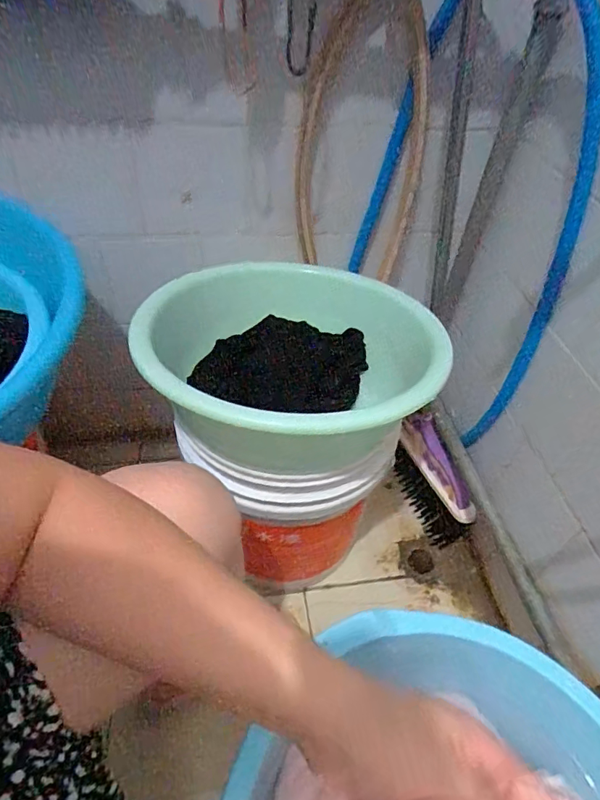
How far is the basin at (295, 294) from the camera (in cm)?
58.2
